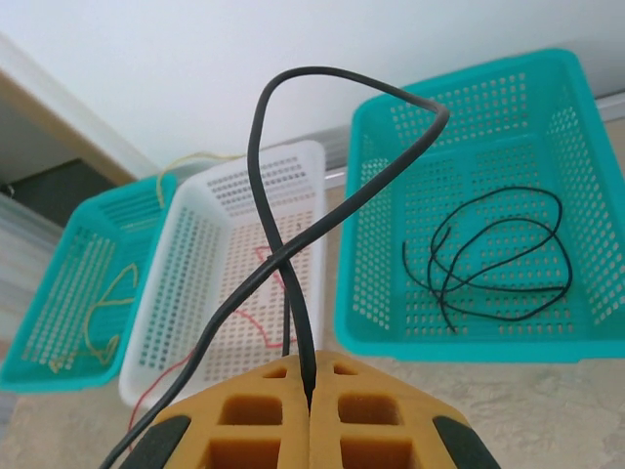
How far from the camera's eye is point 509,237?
0.452 meters

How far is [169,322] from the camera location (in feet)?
1.759

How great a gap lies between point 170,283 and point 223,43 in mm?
344

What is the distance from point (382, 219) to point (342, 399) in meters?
0.444

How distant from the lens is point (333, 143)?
66.5 centimetres

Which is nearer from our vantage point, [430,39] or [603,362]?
[603,362]

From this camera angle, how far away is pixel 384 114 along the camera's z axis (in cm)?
53.3

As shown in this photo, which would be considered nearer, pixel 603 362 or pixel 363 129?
pixel 603 362

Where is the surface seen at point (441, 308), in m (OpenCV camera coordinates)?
(0.151, 0.087, 0.440)

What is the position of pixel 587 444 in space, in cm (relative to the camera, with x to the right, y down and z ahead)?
(24.3, 18.6, 33.5)

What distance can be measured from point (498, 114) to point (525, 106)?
32mm

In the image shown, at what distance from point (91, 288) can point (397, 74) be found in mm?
657

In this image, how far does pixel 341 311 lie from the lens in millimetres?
387

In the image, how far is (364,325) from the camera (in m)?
0.406

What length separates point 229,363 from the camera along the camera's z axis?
20.89 inches

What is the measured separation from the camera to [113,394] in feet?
1.976

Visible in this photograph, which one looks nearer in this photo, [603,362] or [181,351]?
[603,362]
